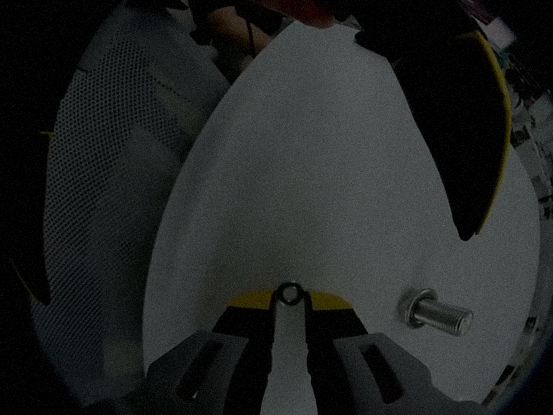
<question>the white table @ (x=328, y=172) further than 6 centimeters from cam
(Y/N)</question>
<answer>Y.</answer>
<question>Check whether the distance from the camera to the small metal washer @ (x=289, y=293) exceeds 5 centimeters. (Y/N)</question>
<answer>Y.</answer>
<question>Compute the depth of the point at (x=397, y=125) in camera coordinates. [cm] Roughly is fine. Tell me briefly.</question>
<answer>About 15 centimeters.</answer>
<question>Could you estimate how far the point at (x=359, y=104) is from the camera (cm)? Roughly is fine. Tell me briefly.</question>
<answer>I'd estimate 16 centimeters.</answer>
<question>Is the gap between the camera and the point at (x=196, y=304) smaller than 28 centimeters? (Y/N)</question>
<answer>Y.</answer>
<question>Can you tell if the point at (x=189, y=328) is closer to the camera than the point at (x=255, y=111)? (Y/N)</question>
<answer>Y.</answer>
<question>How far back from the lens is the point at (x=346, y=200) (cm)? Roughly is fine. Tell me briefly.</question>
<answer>Its depth is about 14 centimeters.</answer>
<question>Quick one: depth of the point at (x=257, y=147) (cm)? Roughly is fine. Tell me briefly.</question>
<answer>The camera is 15 centimeters from the point at (x=257, y=147).</answer>
